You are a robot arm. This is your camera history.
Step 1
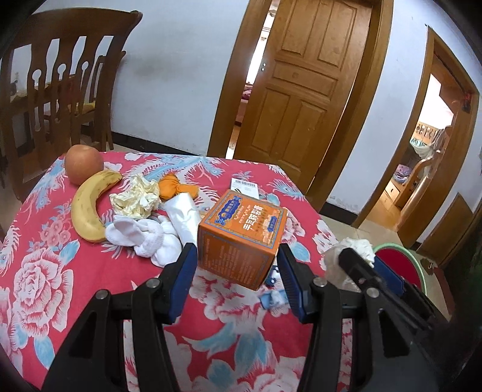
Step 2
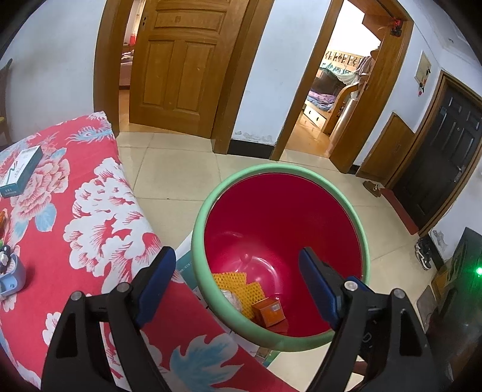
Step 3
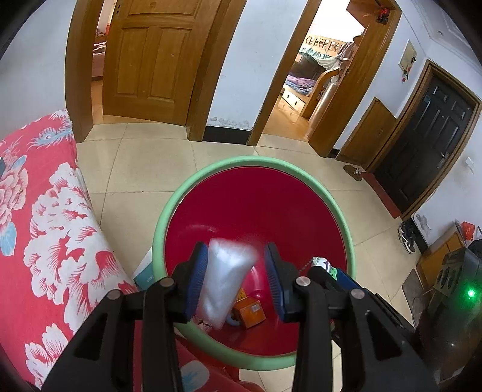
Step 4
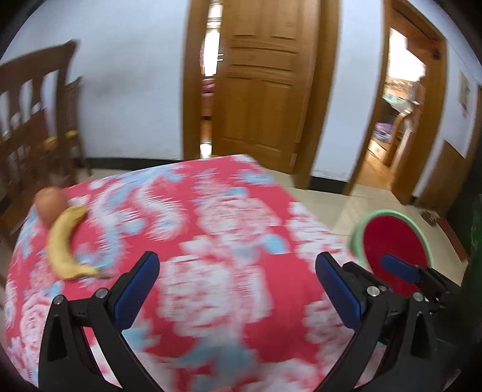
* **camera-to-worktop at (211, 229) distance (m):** 0.258
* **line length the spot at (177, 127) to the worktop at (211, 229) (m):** 1.148
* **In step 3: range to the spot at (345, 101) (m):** 1.414
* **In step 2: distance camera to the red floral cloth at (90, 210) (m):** 0.135
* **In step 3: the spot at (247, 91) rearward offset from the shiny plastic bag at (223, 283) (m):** 0.952
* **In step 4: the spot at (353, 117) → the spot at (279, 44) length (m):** 0.777
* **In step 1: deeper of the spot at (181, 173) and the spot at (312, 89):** spot at (312, 89)
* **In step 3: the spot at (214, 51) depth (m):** 0.796
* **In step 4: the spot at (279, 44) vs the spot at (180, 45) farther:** spot at (279, 44)
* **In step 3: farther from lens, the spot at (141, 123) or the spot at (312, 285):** spot at (141, 123)
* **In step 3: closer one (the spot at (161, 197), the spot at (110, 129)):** spot at (161, 197)
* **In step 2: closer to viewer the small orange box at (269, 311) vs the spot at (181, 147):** small orange box at (269, 311)
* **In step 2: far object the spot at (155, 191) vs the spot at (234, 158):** spot at (234, 158)
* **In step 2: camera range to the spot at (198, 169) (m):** 1.140
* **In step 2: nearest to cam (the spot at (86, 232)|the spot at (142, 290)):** spot at (142, 290)
